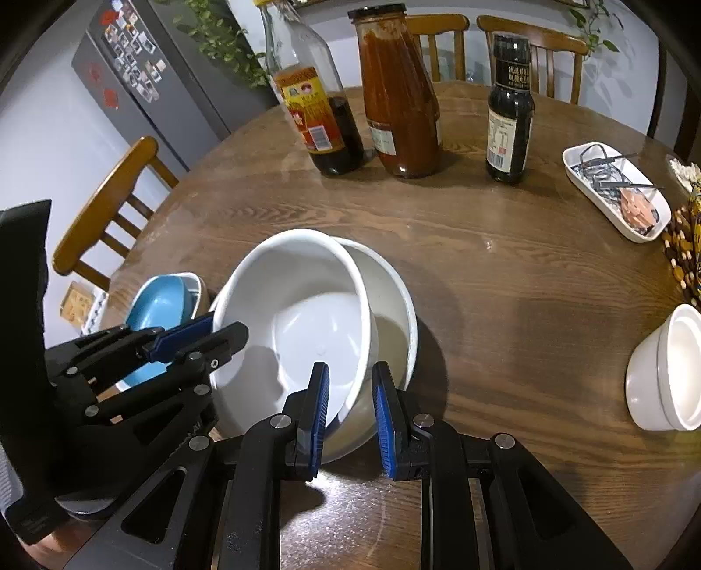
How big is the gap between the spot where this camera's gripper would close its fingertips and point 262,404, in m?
0.068

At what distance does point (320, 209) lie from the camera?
0.279 meters

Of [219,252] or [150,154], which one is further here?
[150,154]

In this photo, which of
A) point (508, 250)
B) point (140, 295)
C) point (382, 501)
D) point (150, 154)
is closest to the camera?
point (382, 501)

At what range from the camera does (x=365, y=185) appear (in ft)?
0.914

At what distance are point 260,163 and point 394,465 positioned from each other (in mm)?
437

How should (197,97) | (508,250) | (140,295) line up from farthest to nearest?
(197,97) > (140,295) > (508,250)

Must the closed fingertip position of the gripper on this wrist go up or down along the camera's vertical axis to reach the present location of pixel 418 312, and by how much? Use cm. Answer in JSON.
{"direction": "up", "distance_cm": 2.8}

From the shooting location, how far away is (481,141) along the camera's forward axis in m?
0.270

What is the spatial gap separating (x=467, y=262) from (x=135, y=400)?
0.231m

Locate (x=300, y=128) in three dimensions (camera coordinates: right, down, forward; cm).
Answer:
(-5.1, -18.4, 24.6)

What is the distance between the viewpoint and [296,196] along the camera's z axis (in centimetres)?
30.3

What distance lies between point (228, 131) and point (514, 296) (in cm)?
134.9

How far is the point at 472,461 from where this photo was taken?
0.062 meters

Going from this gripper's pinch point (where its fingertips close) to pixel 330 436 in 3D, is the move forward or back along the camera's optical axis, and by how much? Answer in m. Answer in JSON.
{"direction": "back", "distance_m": 0.026}

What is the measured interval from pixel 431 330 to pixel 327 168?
0.222 m

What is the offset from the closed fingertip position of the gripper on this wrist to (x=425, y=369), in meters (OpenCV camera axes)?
(0.052, 0.011, 0.046)

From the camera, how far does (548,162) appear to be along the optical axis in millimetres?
229

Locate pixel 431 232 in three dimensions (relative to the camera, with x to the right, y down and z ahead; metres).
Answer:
(0.074, -0.060, 0.225)

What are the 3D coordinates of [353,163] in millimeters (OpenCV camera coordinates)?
(6, -159, 287)

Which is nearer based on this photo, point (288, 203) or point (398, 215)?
point (398, 215)

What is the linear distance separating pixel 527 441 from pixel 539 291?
11.3 cm

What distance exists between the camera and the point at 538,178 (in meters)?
0.221

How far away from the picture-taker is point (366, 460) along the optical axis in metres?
0.157

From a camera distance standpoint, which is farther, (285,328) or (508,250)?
(508,250)

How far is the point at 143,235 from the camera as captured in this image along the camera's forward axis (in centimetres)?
41.5

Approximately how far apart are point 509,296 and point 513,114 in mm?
159
